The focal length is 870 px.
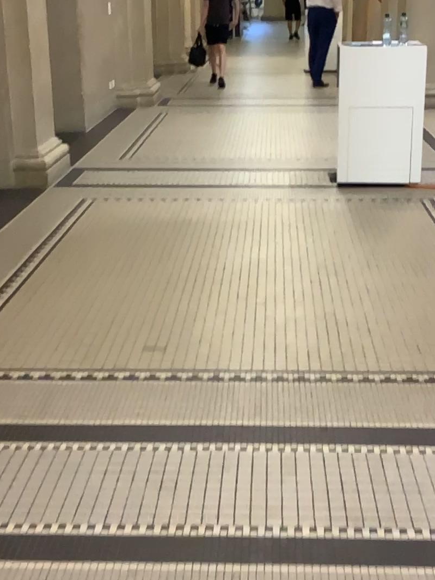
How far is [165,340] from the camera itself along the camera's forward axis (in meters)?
3.68

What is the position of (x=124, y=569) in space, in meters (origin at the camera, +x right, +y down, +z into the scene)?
(-0.23, 0.70, 2.28)

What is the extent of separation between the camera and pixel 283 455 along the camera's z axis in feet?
9.16

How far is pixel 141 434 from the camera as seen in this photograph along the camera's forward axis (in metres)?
2.93

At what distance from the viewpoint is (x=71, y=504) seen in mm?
2564

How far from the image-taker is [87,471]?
2723 millimetres

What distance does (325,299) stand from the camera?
409 cm

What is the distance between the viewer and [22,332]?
3.78 metres

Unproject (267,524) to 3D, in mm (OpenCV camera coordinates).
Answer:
(138, 637, 2450)

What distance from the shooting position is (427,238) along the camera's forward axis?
16.2ft

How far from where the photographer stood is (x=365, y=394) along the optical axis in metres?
3.17
